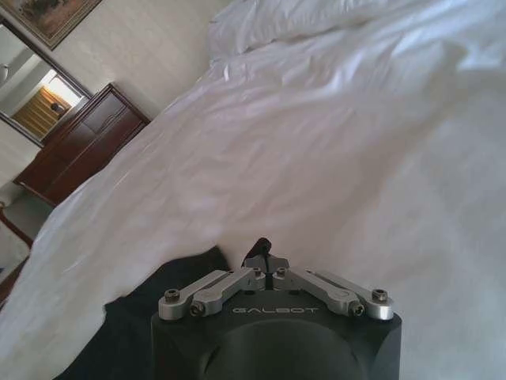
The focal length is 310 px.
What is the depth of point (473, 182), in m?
0.195
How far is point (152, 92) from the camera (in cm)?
300.4
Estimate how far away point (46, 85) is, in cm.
267.8
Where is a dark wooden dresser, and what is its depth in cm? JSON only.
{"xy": [84, 144], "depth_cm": 255.4}
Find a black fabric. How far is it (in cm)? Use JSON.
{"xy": [118, 351], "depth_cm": 34.5}
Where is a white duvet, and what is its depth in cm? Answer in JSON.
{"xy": [349, 142], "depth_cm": 31.6}
